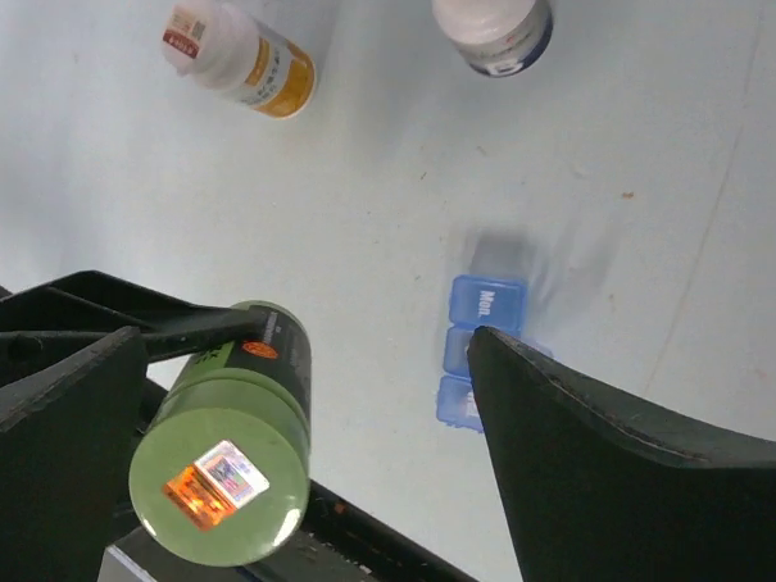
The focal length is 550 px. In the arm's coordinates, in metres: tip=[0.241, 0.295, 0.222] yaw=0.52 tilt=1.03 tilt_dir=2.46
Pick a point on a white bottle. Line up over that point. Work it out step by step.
White bottle: at (243, 62)
Spot straight below the gripper: (489, 318)
Gap right in the image ≈ -0.112 m
Gap up in the image ≈ 0.145 m
Image right, in the arm's axes = (cos(yaw), sin(yaw)) = (cos(0.52), sin(0.52)) = (0.868, 0.497)
Image up, in the arm's axes = (-sin(yaw), cos(yaw)) = (-0.497, 0.868)
Move = gap right * image right + gap up * image up = -0.112 * (0.868, 0.497) + 0.145 * (-0.497, 0.868) = (-0.169, 0.070) m
New position = tip + move = (0.241, 0.295) + (-0.169, 0.070) = (0.072, 0.365) m
Distance to move = sqrt((-0.169)^2 + 0.070^2) = 0.183 m
Lined up already (within 0.02 m)? 0.183 >= 0.02, so no
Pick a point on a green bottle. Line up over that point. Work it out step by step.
Green bottle: at (219, 463)
Spot straight below the gripper: (489, 318)
Gap right in the image ≈ -0.019 m
Gap up in the image ≈ -0.033 m
Image right, in the arm's axes = (cos(yaw), sin(yaw)) = (cos(0.52), sin(0.52)) = (0.868, 0.497)
Image up, in the arm's axes = (-sin(yaw), cos(yaw)) = (-0.497, 0.868)
Move = gap right * image right + gap up * image up = -0.019 * (0.868, 0.497) + (-0.033) * (-0.497, 0.868) = (0.000, -0.038) m
New position = tip + move = (0.241, 0.295) + (0.000, -0.038) = (0.241, 0.257) m
Distance to move = sqrt(0.000^2 + (-0.038)^2) = 0.038 m
Lined up already (within 0.02 m)? 0.038 >= 0.02, so no
